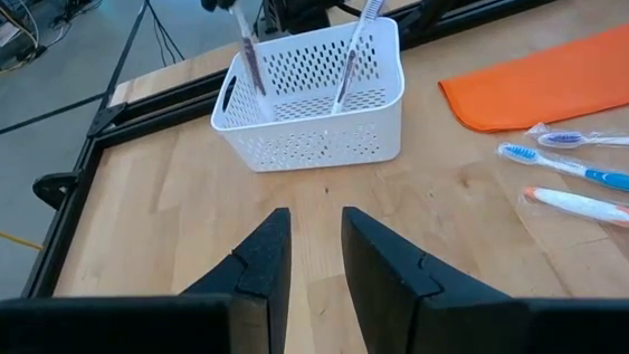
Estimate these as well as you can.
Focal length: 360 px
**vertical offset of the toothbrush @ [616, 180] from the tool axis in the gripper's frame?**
Down by 2.3 in.

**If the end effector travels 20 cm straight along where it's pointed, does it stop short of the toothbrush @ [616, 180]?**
Nope.

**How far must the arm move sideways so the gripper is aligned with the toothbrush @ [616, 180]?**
Right by 10.0 in.

